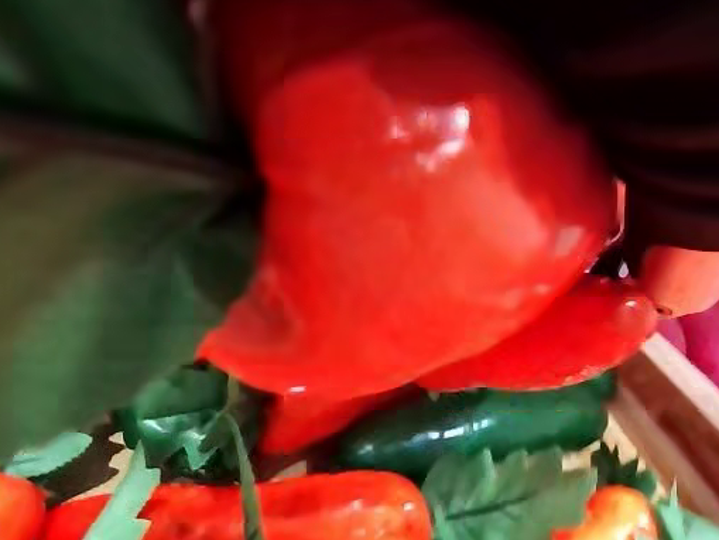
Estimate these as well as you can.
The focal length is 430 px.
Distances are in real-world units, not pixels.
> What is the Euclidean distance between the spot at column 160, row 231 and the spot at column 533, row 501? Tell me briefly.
About 15.6 centimeters.
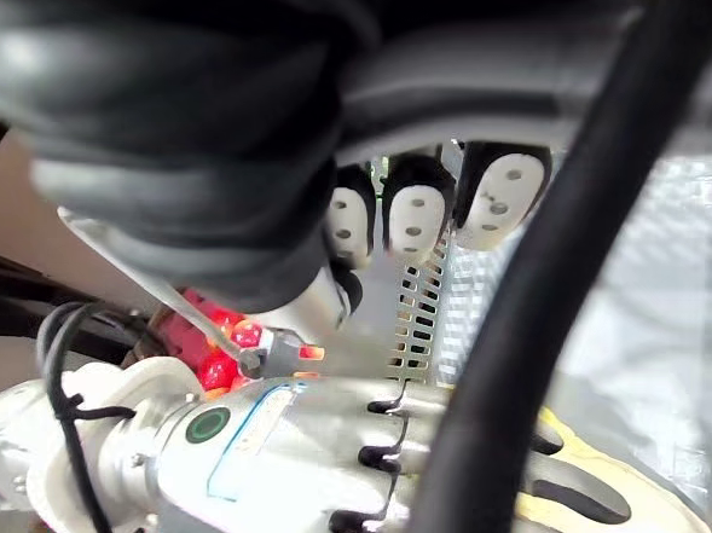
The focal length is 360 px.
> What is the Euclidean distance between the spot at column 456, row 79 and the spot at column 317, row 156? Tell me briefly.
About 2.7 centimeters.
